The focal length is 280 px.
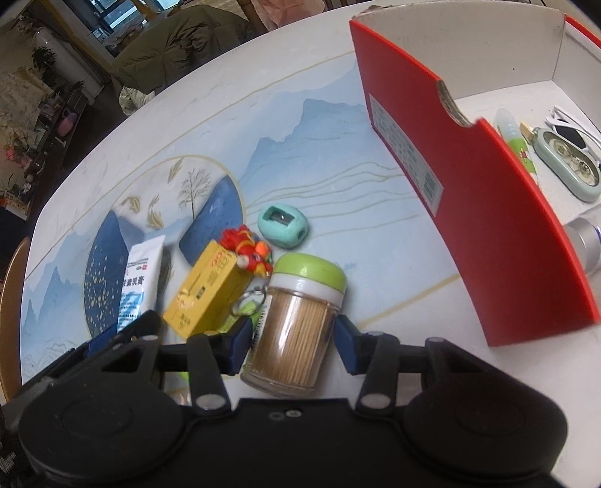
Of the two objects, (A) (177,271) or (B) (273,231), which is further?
(A) (177,271)

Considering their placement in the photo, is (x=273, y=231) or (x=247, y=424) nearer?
(x=247, y=424)

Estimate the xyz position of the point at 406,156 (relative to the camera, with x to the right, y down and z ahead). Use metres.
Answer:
(0.081, -0.073, 0.182)

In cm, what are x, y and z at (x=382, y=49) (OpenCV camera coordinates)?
(5.0, -11.8, 12.2)

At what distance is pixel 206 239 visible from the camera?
0.24m

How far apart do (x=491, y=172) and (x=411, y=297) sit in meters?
0.10

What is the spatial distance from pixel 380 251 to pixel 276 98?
0.22 metres

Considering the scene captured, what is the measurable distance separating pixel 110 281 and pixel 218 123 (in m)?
0.23

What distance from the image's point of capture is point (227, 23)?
2.383 feet

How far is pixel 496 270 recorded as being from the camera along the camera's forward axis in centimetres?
11.4

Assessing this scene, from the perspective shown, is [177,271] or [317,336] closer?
[317,336]

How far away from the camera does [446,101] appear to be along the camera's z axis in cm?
9.9

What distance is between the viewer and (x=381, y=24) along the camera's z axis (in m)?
0.14

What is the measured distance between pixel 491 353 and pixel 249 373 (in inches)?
6.00

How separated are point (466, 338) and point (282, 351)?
121 millimetres

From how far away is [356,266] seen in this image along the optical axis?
194mm

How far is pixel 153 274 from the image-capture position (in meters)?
0.22

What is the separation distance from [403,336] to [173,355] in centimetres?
14.0

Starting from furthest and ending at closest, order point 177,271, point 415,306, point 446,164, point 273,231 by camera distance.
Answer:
point 177,271 → point 273,231 → point 415,306 → point 446,164

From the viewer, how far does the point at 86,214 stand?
0.35 meters

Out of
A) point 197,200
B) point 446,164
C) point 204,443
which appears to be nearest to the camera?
point 204,443

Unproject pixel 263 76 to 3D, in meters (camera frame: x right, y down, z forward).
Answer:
(-0.042, -0.242, 0.317)

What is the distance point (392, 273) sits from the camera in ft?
0.60
